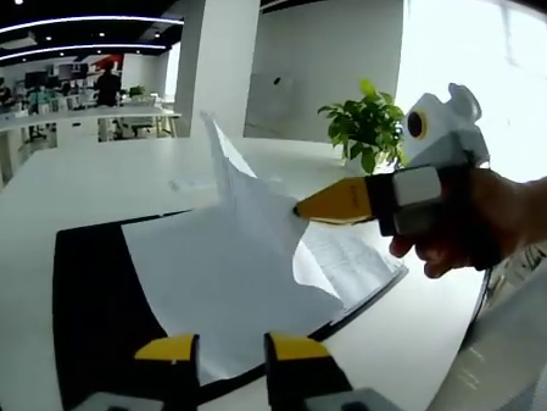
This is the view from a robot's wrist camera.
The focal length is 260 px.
How far away does the folder at <90, 303> sit from the point where this was shot?
A. 0.12 metres
B. 0.07 metres
C. 0.21 metres
C. 0.21 metres
If I'm looking through this camera, how far away is the spot at pixel <263, 115>?
A. 6.78 metres
B. 3.58 metres
B. 3.58 metres
the camera and the spot at pixel <420, 327> less than 0.2 metres apart?
A. No
B. Yes
A. No
Range to the spot at pixel <325, 14>?
A. 2.68 metres
B. 0.90 metres
C. 1.55 metres
A. 2.68 metres
Estimate the depth separation of the spot at pixel <429, 78> relative to the spot at pixel <35, 232>.
A. 0.33 metres
B. 1.69 metres
C. 0.98 metres
D. 0.57 metres
B. 1.69 metres
Find the depth of the spot at pixel <249, 1>.
A. 3.41 metres
B. 2.43 metres
C. 4.78 metres
B. 2.43 metres
